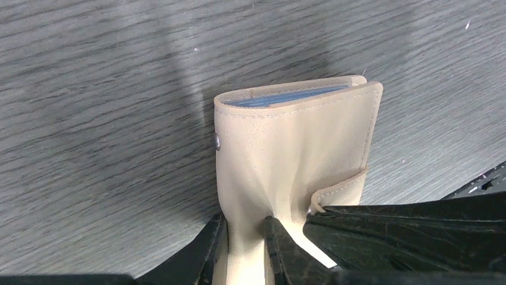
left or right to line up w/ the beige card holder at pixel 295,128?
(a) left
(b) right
(b)

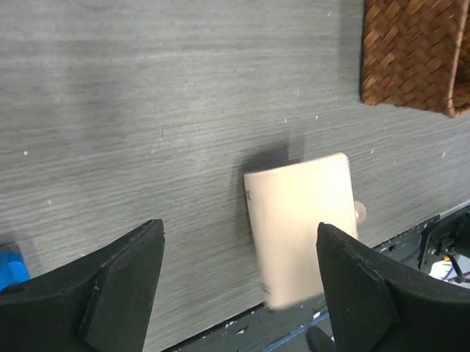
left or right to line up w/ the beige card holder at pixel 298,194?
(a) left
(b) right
(b)

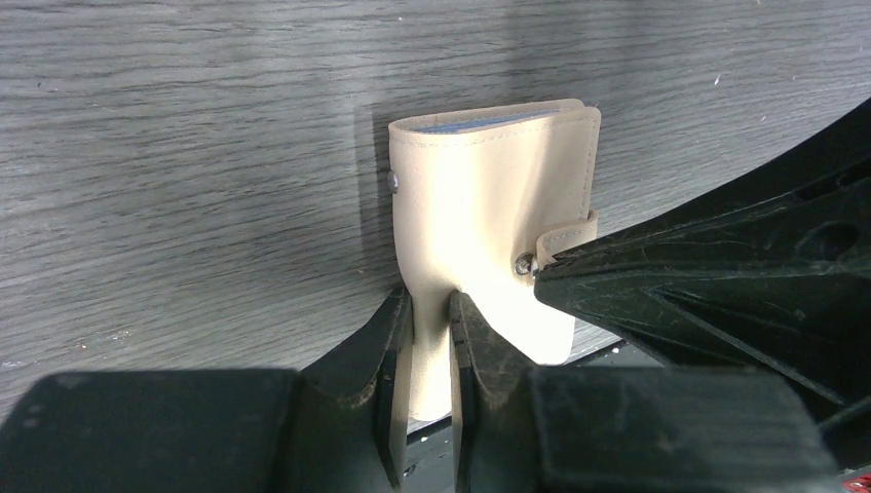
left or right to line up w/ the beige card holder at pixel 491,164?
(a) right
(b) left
(a)

